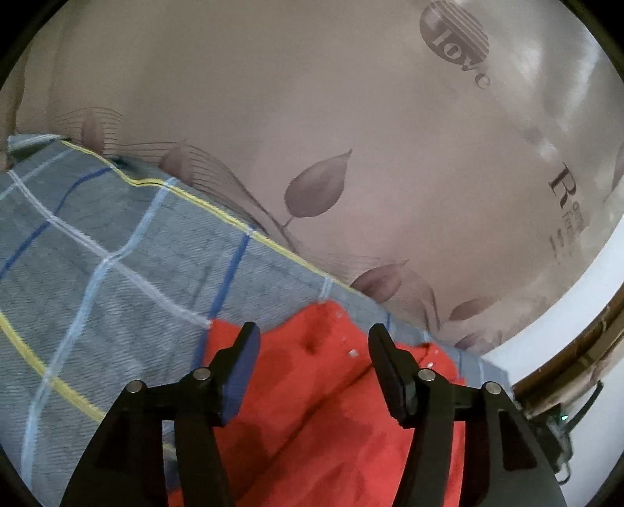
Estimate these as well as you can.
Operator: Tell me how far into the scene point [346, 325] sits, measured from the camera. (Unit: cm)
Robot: 24.2
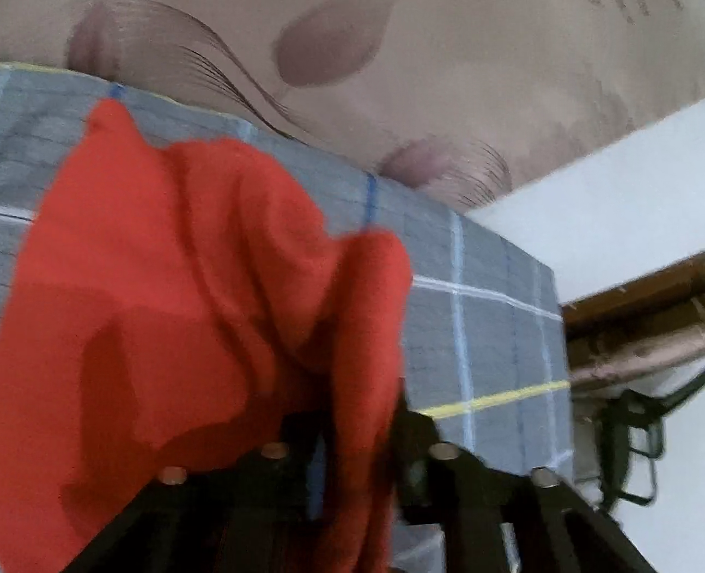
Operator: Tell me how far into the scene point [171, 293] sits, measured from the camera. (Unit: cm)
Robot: 12.1
